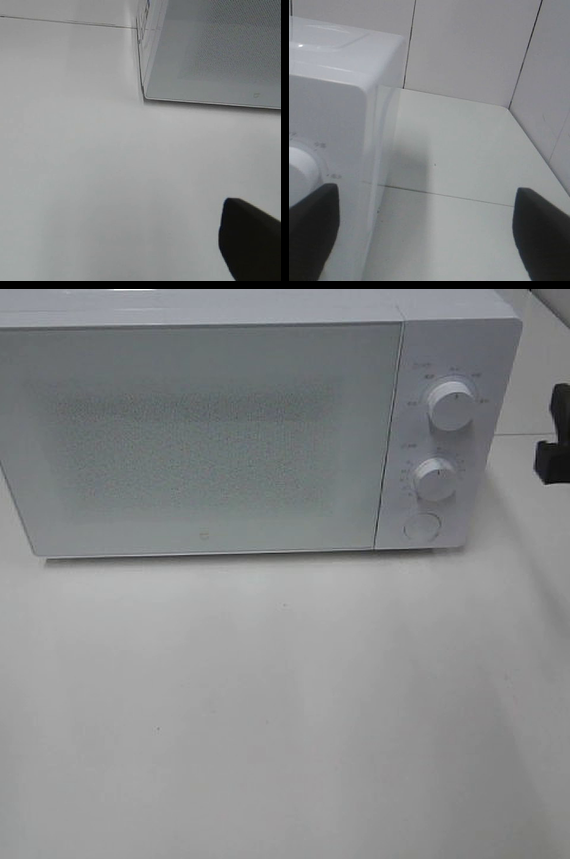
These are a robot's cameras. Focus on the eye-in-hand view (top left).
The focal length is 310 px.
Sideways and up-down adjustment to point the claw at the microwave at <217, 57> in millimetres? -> right: 178, then up: 22
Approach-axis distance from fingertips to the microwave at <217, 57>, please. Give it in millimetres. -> 355
